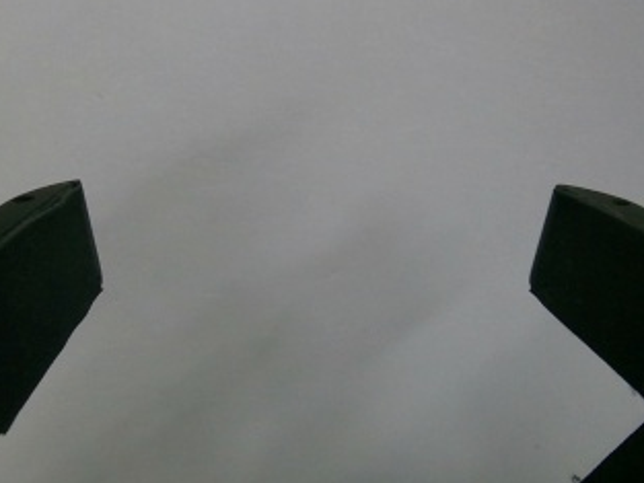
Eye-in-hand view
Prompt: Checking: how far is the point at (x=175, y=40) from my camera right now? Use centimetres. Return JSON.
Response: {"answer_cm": 21.0}

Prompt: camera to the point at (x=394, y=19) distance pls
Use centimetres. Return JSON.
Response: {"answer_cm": 23.0}

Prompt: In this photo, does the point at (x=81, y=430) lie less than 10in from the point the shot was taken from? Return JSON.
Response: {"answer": true}

